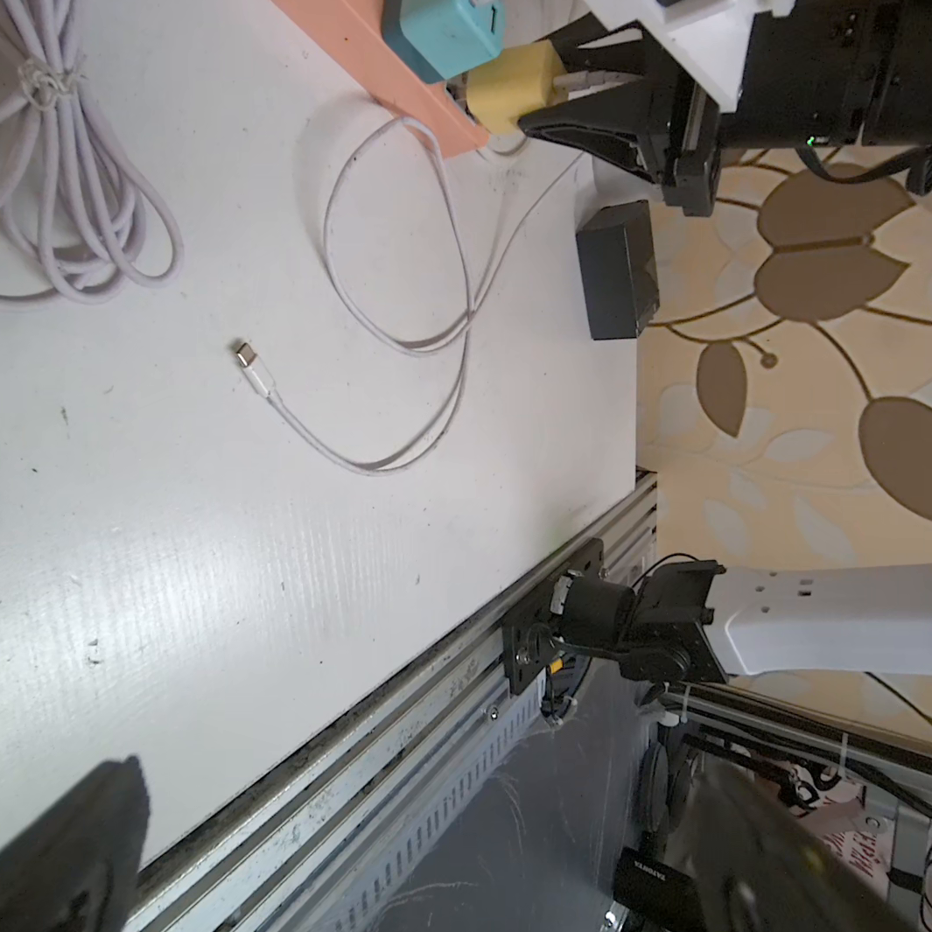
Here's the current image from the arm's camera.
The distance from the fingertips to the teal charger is 295 mm.
